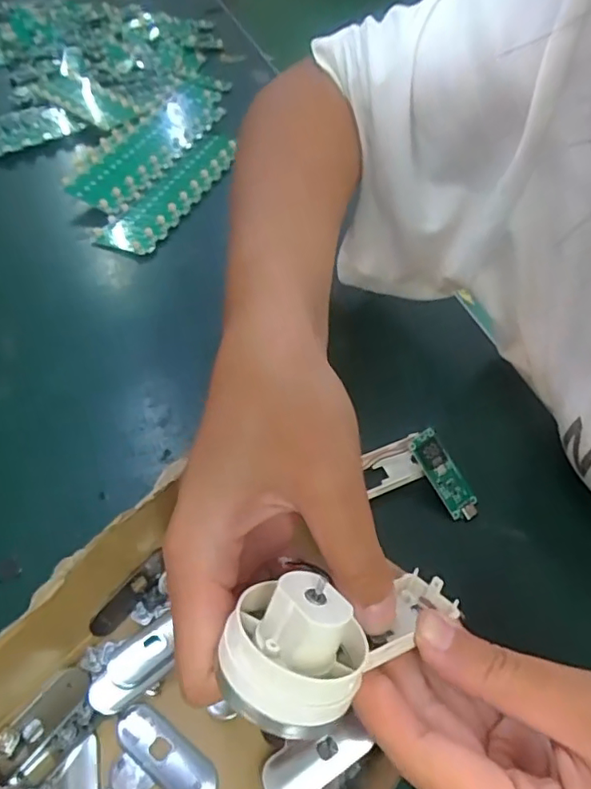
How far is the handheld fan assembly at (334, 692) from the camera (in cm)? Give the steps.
Edge pixels: (260, 729), (436, 577)
True span ≈ 7.2 cm
Span in pixels = sqrt((436 - 260)^2 + (729 - 577)^2) = 233 px
Focal length ≈ 560 px
Distance from the camera = focal length * true span / span in pixels = 560 * 7.2 / 233 = 17.3 cm
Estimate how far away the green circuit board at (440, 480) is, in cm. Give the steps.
Edge pixels: (416, 434), (470, 519)
True span ≈ 5.5 cm
Span in pixels = sqrt((470 - 416)^2 + (519 - 434)^2) = 101 px
Distance from the camera = focal length * true span / span in pixels = 560 * 5.5 / 101 = 30.5 cm
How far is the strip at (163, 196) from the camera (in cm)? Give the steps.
Edge pixels: (107, 249), (234, 139)
True span ≈ 14.4 cm
Span in pixels = sqrt((234 - 107)^2 + (249 - 139)^2) = 168 px
Distance from the camera = focal length * true span / span in pixels = 560 * 14.4 / 168 = 48.0 cm
